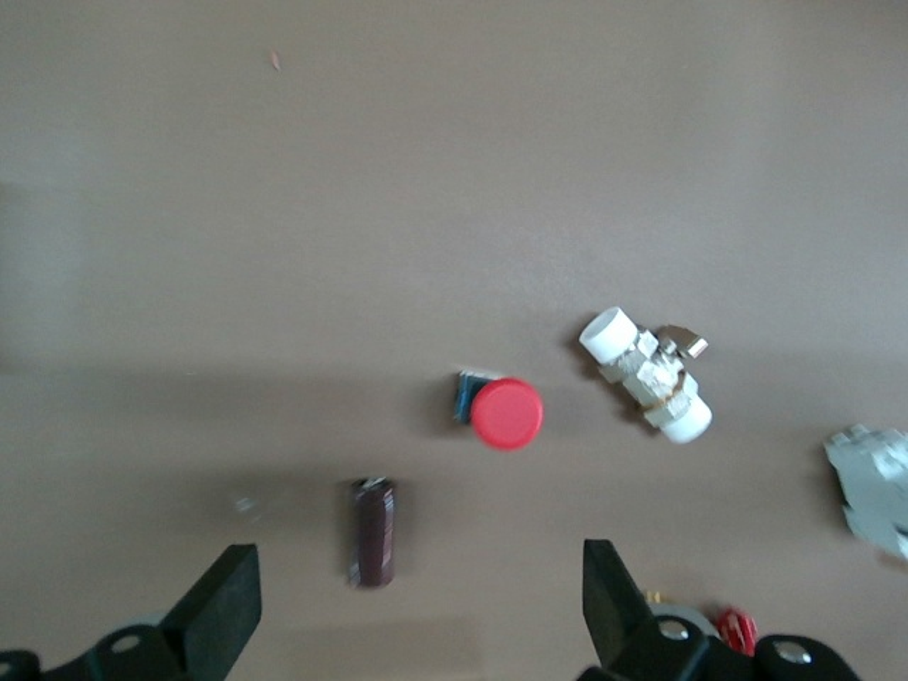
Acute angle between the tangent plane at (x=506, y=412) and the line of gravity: 87 deg
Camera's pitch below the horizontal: 81 deg
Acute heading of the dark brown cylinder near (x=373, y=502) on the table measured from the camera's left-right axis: 89 deg
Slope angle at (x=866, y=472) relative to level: 85 deg
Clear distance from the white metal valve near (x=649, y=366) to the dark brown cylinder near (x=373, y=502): 14.6 centimetres
